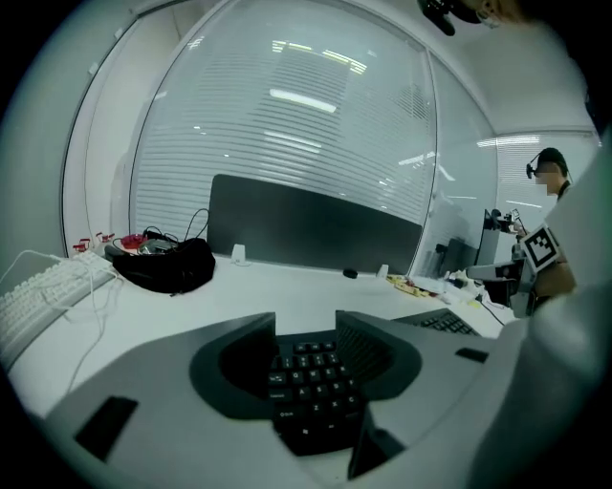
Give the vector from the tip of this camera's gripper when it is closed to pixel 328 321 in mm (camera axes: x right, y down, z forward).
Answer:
(36, 97, 146)

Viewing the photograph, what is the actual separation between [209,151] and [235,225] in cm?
25.6

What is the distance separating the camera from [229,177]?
352 mm

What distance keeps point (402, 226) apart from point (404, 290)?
242 millimetres

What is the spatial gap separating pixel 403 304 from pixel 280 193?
480 mm

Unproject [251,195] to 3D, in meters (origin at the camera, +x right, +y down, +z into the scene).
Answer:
(-0.151, -0.136, 0.378)

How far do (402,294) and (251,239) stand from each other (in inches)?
20.30

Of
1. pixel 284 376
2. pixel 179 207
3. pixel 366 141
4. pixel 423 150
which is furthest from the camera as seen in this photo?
pixel 423 150

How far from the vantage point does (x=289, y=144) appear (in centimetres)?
40.0

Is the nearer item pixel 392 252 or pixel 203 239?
pixel 203 239

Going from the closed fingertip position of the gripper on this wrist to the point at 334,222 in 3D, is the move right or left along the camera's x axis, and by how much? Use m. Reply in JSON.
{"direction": "right", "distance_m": 0.081}

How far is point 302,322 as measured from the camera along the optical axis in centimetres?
24.2

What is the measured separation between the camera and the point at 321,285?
395 millimetres

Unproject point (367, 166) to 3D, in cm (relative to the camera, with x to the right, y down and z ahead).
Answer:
(22.6, -28.2, 46.5)

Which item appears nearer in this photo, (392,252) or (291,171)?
(291,171)

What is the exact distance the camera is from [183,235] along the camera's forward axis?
39.0 cm

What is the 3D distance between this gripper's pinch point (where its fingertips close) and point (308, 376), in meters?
0.098

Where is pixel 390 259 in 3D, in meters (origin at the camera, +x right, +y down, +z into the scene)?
(0.341, 0.063, 0.529)

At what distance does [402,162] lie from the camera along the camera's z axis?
0.485m

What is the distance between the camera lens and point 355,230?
0.464 metres

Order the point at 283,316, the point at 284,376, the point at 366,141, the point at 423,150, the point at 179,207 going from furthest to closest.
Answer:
1. the point at 423,150
2. the point at 366,141
3. the point at 179,207
4. the point at 283,316
5. the point at 284,376

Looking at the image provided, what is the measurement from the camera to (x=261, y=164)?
399mm

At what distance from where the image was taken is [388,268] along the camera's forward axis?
1.773ft

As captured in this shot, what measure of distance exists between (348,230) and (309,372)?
403 millimetres

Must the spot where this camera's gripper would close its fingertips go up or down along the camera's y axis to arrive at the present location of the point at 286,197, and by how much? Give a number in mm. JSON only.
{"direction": "up", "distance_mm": 186}

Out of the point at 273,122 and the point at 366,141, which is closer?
the point at 273,122

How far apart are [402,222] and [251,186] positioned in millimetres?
544
